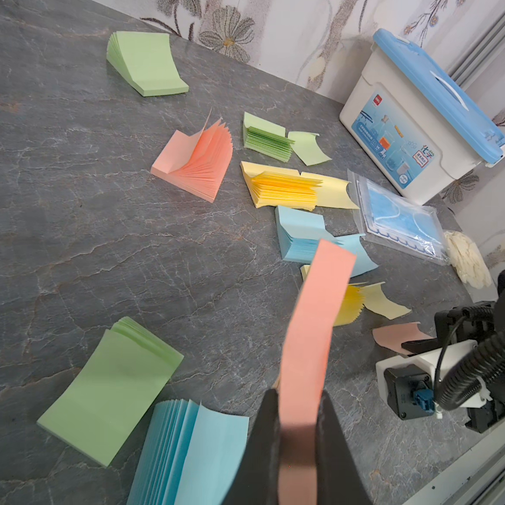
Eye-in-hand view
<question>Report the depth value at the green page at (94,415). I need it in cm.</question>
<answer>around 19.3 centimeters</answer>
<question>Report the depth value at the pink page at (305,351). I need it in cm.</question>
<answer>around 8.2 centimeters</answer>
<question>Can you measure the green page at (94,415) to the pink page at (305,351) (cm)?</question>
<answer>around 19.3 centimeters</answer>
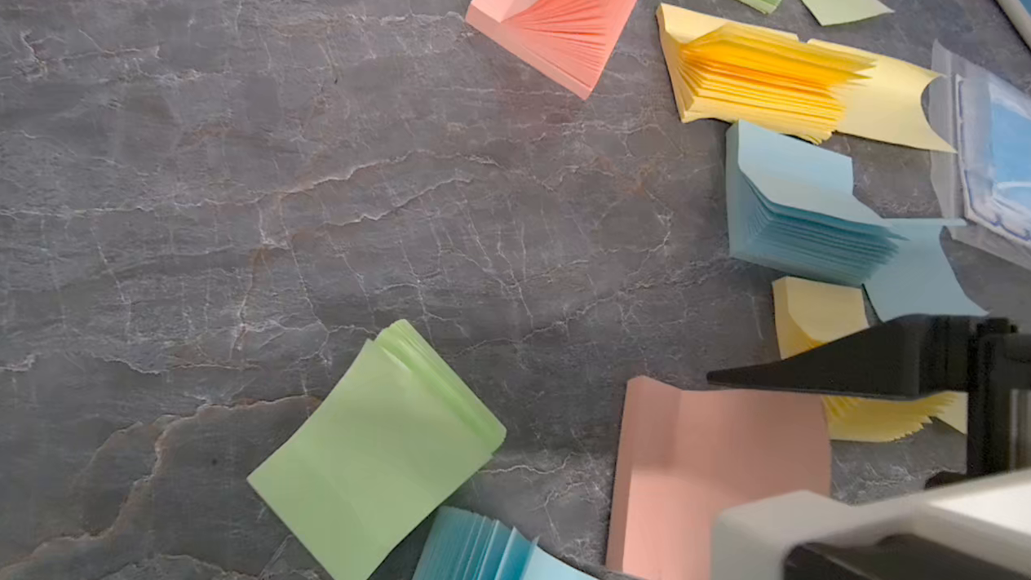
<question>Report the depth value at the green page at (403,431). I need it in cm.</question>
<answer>around 17.6 centimeters</answer>
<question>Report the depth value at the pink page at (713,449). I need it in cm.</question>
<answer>around 24.3 centimeters</answer>
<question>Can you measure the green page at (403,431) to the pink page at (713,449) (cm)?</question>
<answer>around 14.7 centimeters</answer>
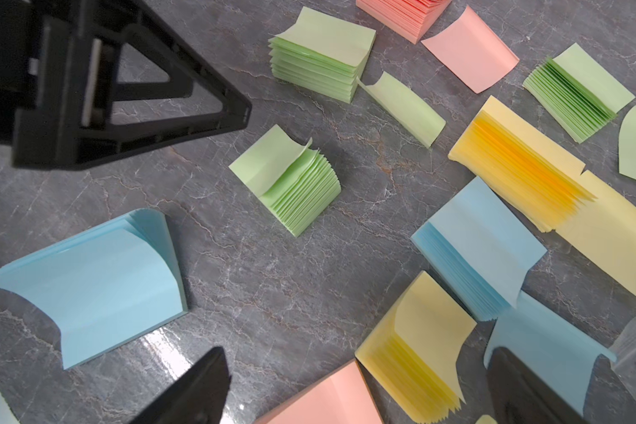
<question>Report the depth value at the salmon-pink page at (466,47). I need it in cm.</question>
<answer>around 30.5 centimeters</answer>
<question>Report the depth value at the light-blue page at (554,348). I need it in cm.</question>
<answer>around 22.0 centimeters</answer>
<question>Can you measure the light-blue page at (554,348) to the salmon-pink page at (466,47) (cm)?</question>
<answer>around 27.5 centimeters</answer>
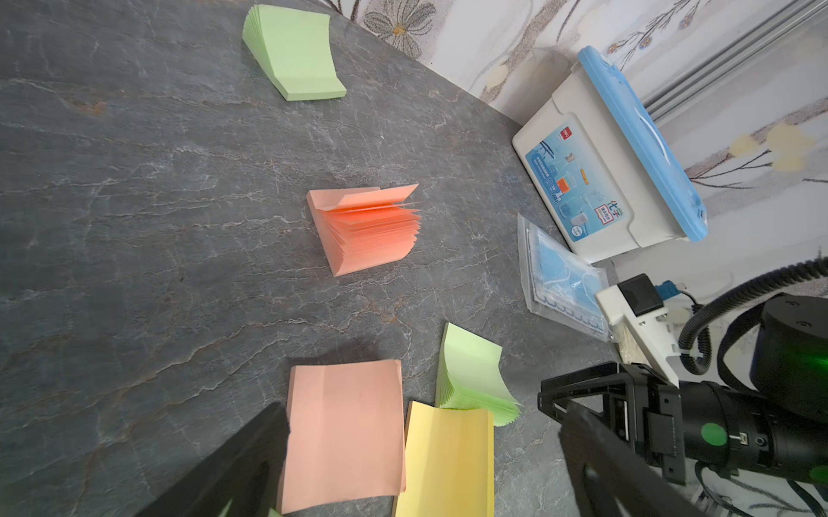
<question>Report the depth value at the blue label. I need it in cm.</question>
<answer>around 50.8 centimeters</answer>
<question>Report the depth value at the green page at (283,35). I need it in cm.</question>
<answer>around 28.2 centimeters</answer>
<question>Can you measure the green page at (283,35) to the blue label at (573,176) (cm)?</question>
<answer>around 46.9 centimeters</answer>
